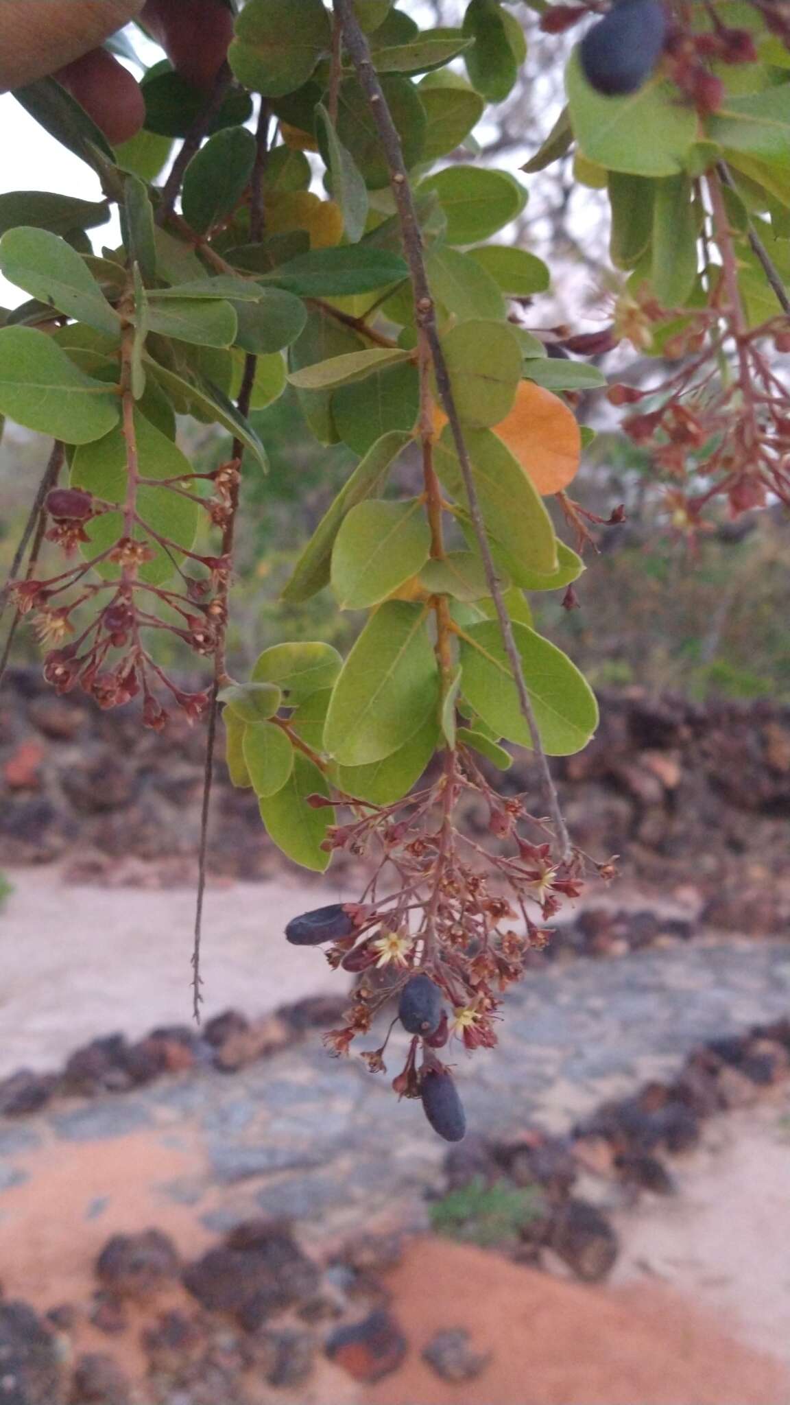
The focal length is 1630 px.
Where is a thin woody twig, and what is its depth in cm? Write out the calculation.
Position in the image: (227, 549)
Edges: (199, 1020), (262, 107)
Span in pixels = sqrt((262 - 199)^2 + (1020 - 107)^2) = 915 px
Real span: about 30.9 cm
Distance = focal length * real span / span in pixels = 1630 * 30.9 / 915 = 55.0 cm
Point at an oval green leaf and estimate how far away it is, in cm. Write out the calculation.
Position in the image: (382, 686)
Edges: (352, 765), (416, 606)
Span in pixels = sqrt((416 - 352)^2 + (765 - 606)^2) = 171 px
Real span: about 5.1 cm
Distance = focal length * real span / span in pixels = 1630 * 5.1 / 171 = 48.6 cm
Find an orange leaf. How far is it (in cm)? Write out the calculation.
Position in the image: (539, 437)
Edges: (437, 407), (577, 473)
Span in pixels = sqrt((577 - 437)^2 + (473 - 407)^2) = 155 px
Real span: about 4.7 cm
Distance = focal length * real span / span in pixels = 1630 * 4.7 / 155 = 49.4 cm
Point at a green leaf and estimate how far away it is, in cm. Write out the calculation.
Position in the image: (336, 513)
Edges: (289, 601), (397, 431)
Span in pixels = sqrt((397 - 289)^2 + (601 - 431)^2) = 201 px
Real span: about 6.1 cm
Distance = focal length * real span / span in pixels = 1630 * 6.1 / 201 = 49.5 cm
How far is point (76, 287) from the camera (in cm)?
47.3
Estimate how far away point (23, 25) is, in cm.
50.4
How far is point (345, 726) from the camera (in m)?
0.477
